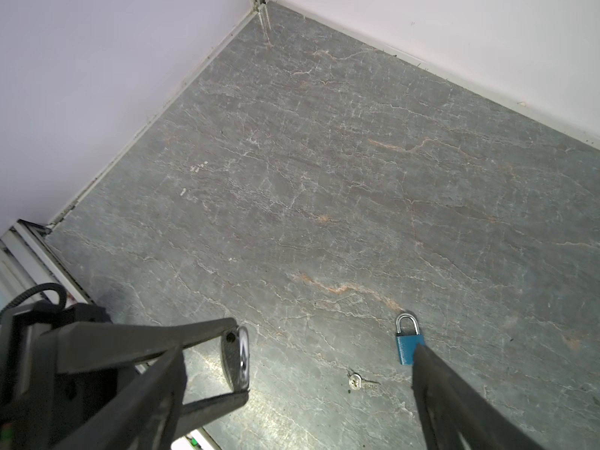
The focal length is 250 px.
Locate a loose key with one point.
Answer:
(361, 381)

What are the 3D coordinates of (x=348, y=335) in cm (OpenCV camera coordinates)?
(7.3, 15.4, 38.6)

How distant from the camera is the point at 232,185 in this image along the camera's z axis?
1.562 feet

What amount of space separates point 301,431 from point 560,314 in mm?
400

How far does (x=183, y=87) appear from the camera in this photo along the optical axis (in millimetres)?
560

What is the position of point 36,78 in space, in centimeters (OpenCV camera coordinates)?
(-42.2, -22.0, 39.5)

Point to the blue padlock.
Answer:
(408, 345)

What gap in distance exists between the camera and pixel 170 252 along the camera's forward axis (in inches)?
17.74

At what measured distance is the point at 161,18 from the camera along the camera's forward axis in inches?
19.34

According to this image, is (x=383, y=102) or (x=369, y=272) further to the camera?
(x=383, y=102)

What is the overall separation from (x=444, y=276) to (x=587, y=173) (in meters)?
0.298

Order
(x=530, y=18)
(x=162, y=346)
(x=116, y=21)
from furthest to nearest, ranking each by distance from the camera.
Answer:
1. (x=116, y=21)
2. (x=530, y=18)
3. (x=162, y=346)

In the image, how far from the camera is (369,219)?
0.432 metres

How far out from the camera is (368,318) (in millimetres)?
390

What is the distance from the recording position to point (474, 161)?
1.454 feet

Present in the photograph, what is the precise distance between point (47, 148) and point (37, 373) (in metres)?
0.516

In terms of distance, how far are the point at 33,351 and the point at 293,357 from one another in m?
0.317

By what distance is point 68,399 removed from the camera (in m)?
0.118

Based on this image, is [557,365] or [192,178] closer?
[557,365]
